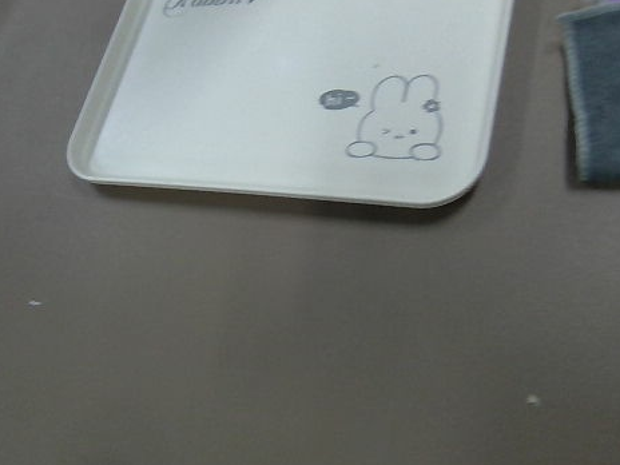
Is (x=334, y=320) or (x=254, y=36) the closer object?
(x=334, y=320)

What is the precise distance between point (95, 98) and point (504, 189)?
32.0 centimetres

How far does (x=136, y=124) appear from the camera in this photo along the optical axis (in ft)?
1.55

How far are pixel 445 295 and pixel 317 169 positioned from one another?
0.12 meters

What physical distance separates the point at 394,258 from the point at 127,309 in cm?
18.1

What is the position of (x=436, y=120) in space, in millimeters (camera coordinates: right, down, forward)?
(79, -70, 394)

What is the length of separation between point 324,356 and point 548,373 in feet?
0.39

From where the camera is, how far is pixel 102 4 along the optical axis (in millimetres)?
548

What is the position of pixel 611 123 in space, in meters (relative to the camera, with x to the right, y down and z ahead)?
(0.165, -0.060, 0.347)

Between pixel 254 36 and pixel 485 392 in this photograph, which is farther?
pixel 254 36

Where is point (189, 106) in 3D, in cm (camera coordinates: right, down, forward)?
(-9.1, -9.5, 46.5)

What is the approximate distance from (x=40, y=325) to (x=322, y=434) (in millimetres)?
219

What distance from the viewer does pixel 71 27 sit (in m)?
0.55

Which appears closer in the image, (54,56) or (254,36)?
(254,36)

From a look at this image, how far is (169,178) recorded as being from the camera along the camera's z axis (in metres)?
0.44

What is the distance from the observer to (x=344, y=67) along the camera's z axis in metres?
0.43

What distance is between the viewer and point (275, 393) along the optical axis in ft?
1.16

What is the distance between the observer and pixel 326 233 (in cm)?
38.7

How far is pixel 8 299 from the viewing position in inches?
17.46

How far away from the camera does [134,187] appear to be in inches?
17.74

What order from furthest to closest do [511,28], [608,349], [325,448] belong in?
[511,28] > [325,448] > [608,349]

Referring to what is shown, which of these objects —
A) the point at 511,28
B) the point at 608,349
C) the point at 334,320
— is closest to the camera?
the point at 608,349

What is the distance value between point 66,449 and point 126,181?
187 millimetres
